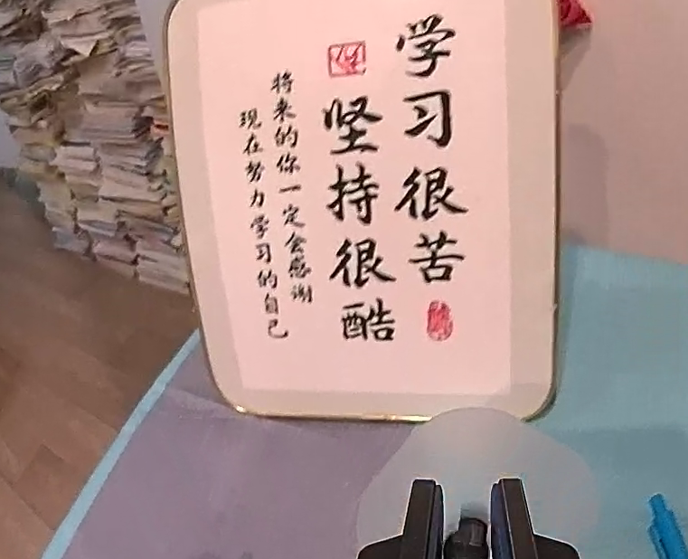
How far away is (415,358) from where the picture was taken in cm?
27.7

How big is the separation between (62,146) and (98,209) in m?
0.184

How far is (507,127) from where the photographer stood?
0.759 feet

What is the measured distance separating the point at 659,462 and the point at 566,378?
7.2cm

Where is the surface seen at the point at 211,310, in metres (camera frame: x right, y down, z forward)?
(-0.074, 0.016, 0.303)

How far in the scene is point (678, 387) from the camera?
0.863ft

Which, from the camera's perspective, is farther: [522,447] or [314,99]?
[314,99]

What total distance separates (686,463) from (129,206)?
1.169 metres

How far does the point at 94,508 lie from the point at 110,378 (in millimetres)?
934

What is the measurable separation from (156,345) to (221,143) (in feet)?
3.305

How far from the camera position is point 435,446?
6.88 inches

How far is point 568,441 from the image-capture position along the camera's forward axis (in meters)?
0.259

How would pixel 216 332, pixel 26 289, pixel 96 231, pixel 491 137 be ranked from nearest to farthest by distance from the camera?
pixel 491 137 → pixel 216 332 → pixel 96 231 → pixel 26 289

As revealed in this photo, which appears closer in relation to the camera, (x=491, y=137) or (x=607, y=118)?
(x=491, y=137)

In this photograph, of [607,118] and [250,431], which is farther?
[607,118]

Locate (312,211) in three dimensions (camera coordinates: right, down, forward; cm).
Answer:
(-1.6, -3.3, 26.9)

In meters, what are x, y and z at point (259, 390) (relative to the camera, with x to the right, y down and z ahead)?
(-0.049, 0.061, 0.310)

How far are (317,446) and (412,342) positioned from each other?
79 millimetres

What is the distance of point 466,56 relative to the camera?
0.228 meters

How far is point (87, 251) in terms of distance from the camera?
149.4 cm

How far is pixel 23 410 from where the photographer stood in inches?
45.23

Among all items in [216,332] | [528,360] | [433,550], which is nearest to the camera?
[433,550]

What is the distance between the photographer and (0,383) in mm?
1247
